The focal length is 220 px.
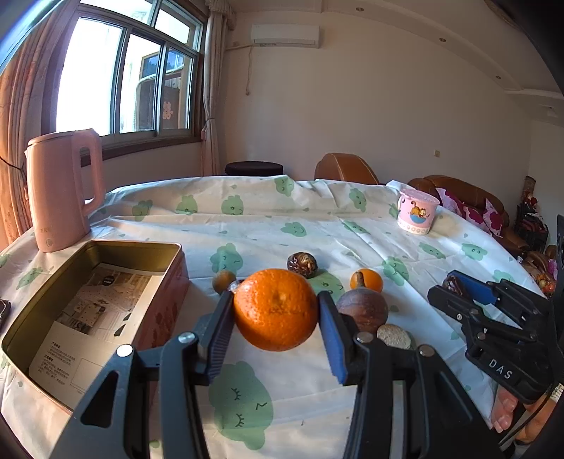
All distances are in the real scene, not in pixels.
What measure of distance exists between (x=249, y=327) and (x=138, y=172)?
5.313 feet

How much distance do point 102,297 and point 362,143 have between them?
266.3 centimetres

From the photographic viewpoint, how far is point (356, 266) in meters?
0.281

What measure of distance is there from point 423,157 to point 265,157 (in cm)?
203.7

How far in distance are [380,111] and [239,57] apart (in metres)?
1.814

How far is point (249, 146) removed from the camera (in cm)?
239.8

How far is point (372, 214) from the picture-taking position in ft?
1.547

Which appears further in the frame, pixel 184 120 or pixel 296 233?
pixel 184 120

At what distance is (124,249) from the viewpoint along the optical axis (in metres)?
0.217

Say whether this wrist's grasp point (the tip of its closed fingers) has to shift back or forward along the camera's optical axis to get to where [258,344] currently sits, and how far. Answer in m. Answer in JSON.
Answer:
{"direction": "back", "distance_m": 0.033}

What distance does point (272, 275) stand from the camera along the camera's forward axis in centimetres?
10.9

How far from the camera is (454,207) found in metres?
1.633

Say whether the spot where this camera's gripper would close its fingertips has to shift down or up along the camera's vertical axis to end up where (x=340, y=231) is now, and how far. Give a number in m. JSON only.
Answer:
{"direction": "up", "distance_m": 0.054}

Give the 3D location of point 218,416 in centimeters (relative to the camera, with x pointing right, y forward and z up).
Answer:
(-3.8, 10.5, -11.7)

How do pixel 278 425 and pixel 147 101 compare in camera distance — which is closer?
pixel 278 425

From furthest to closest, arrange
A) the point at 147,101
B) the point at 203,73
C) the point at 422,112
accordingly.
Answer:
the point at 422,112 > the point at 203,73 > the point at 147,101

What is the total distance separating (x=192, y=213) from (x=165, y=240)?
8.9cm

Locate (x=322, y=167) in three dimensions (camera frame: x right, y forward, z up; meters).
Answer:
(0.415, 1.823, 0.667)

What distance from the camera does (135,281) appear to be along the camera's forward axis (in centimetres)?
21.6

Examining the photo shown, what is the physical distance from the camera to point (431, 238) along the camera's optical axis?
1.299 feet

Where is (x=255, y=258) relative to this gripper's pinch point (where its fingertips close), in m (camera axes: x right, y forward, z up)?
(-0.028, 0.155, 0.012)

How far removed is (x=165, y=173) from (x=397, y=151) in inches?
100.17

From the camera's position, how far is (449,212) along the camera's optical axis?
423 millimetres

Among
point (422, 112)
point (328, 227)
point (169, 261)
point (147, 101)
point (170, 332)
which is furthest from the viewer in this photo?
point (422, 112)

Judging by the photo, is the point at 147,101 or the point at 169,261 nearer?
the point at 169,261

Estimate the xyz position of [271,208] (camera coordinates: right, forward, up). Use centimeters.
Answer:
(-1.0, 42.9, 6.7)

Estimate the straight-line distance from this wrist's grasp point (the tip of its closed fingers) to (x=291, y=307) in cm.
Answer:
3.3
